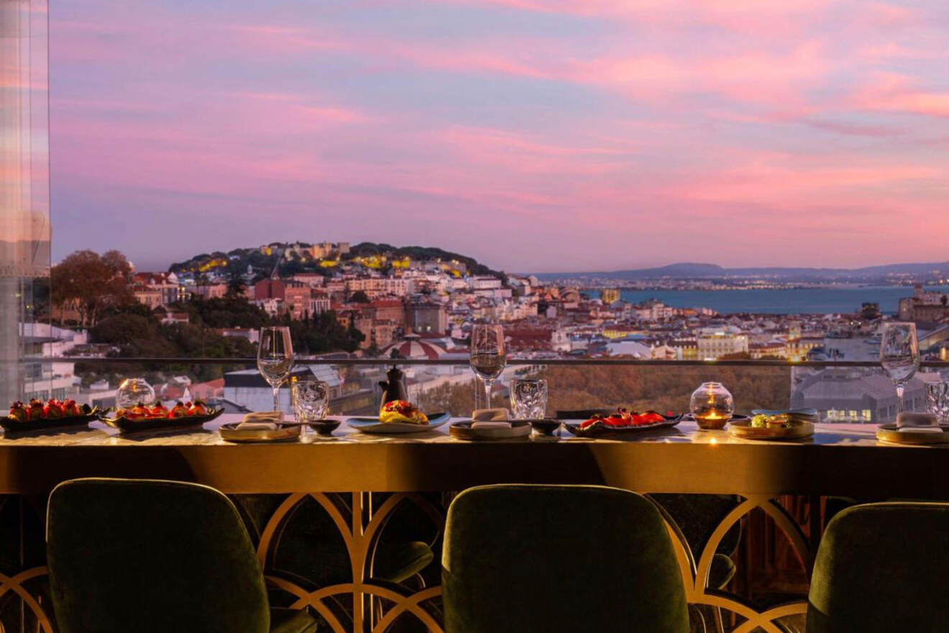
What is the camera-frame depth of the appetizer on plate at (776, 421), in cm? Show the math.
Edge pixels: (749, 420), (802, 420)
Actual span across the view ≈ 11.6 cm
Span in the image = 802 - 749 = 53 px
Focal length ≈ 980 px
Depth = focal length · actual span / span in the image = 980 · 11.6 / 53 = 214.5 cm
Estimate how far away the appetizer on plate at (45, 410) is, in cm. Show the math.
Edge pixels: (6, 416), (94, 409)
Actual span across the view ≈ 22.4 cm
Span in the image = √((94 - 6)² + (416 - 409)²) = 88 px
Depth = focal length · actual span / span in the image = 980 · 22.4 / 88 = 249.5 cm
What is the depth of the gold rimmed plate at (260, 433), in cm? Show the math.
Edge pixels: (218, 433), (301, 432)
Actual span across the view ≈ 18.9 cm
Span in the image = √((301 - 218)² + (433 - 432)²) = 83 px
Depth = focal length · actual span / span in the image = 980 · 18.9 / 83 = 223.2 cm
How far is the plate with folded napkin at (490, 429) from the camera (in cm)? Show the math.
Edge pixels: (448, 430), (532, 431)
Actual span across the view ≈ 18.7 cm
Span in the image = √((532 - 448)² + (431 - 430)²) = 84 px
Depth = focal length · actual span / span in the image = 980 · 18.7 / 84 = 218.2 cm
